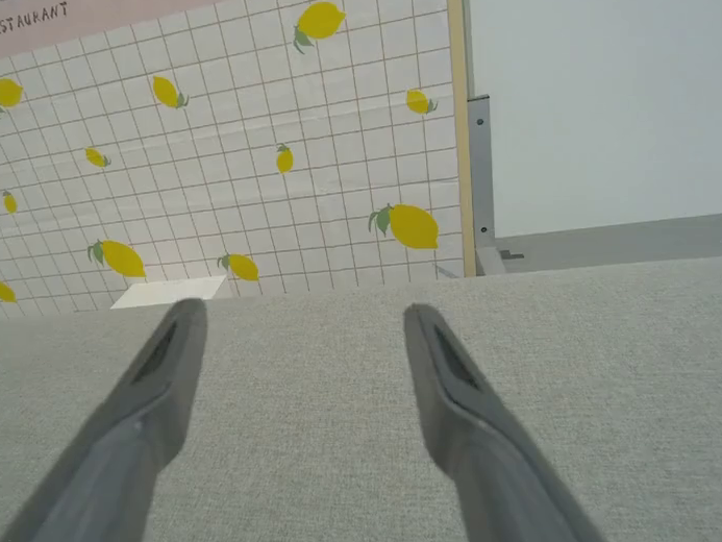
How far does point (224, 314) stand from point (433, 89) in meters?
0.545

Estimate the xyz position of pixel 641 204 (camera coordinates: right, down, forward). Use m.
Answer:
(0.525, -0.125, 1.049)

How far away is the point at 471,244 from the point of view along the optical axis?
916mm

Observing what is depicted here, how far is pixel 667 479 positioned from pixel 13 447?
0.347 meters

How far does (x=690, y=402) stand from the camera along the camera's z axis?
271 millimetres

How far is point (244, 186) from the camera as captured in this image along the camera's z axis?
2.946 ft

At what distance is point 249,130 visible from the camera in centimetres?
85.2

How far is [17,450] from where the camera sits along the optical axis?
0.287 meters

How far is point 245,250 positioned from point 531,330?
2.305 ft

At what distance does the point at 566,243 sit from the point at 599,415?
88.6 cm

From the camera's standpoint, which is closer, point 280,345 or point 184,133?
point 280,345

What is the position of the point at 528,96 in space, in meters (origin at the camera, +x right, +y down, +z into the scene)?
(0.298, -0.313, 0.970)

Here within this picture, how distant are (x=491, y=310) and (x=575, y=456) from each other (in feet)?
0.449

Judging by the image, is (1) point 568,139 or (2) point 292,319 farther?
(1) point 568,139

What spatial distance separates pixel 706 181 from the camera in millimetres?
1021

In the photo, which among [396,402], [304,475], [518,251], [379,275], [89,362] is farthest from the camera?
[518,251]

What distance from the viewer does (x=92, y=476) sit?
2.39 inches

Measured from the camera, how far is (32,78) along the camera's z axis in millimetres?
826

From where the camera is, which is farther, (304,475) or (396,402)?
(396,402)

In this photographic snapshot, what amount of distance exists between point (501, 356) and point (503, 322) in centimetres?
4.2

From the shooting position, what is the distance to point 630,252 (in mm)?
1095

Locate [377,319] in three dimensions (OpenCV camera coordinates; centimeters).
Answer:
(1.2, 3.5, 37.7)

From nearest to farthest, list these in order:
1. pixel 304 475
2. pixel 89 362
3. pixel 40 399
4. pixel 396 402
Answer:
pixel 304 475 < pixel 396 402 < pixel 40 399 < pixel 89 362
